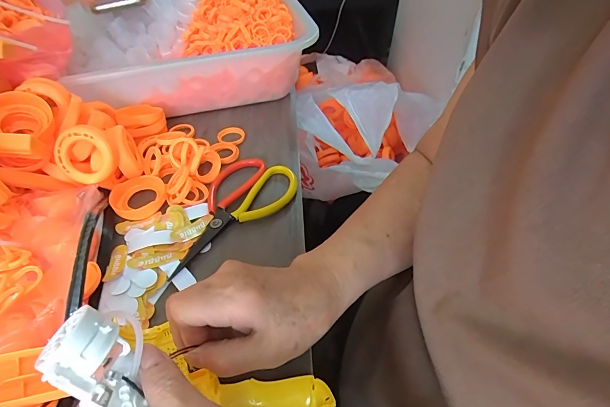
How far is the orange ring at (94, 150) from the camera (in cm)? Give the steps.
Edges: (53, 155), (117, 155)
Actual size ≈ 6.5 cm
Apparent size = 117 - 53 = 64 px
Focal length ≈ 360 px
Distance from the camera = focal length × actual size / apparent size = 360 × 6.5 / 64 = 36.6 cm
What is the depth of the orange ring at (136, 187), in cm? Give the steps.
Edges: (109, 198), (166, 198)
Actual size ≈ 6.3 cm
Apparent size = 166 - 109 = 57 px
Distance from the camera = focal length × actual size / apparent size = 360 × 6.3 / 57 = 39.8 cm
